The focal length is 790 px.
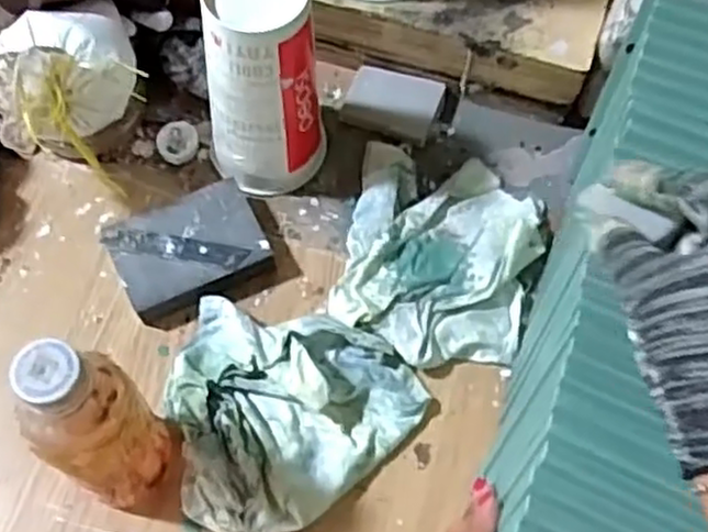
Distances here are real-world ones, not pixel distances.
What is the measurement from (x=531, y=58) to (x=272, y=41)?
0.197 m

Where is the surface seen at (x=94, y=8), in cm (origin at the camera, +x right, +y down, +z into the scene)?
(-17.5, -17.4, 52.4)

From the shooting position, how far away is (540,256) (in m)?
0.549

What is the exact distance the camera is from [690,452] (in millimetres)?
308

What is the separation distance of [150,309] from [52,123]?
0.137 meters

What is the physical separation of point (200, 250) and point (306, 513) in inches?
7.24

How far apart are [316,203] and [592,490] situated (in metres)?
0.291

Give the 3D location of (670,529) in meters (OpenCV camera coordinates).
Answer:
(0.138, 0.115, 0.353)

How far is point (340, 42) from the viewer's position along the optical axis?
58.7cm

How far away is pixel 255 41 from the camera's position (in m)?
0.436

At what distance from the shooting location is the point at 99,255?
54.6 cm

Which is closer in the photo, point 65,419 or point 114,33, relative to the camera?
point 65,419

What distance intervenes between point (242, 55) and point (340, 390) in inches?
8.16

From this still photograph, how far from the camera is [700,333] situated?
0.313m

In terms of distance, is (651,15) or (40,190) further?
(40,190)

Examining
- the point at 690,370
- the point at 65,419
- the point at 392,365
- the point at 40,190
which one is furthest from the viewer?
the point at 40,190

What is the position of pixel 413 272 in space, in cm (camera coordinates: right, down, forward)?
(3.9, 0.4, 52.3)

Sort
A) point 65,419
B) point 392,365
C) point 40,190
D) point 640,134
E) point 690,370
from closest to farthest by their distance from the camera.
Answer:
point 690,370
point 65,419
point 640,134
point 392,365
point 40,190

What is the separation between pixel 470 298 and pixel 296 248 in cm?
12.6

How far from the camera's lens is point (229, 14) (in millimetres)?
436

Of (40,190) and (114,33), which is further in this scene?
(40,190)

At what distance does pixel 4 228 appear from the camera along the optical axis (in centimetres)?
55.3

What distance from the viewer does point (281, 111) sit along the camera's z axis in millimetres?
490
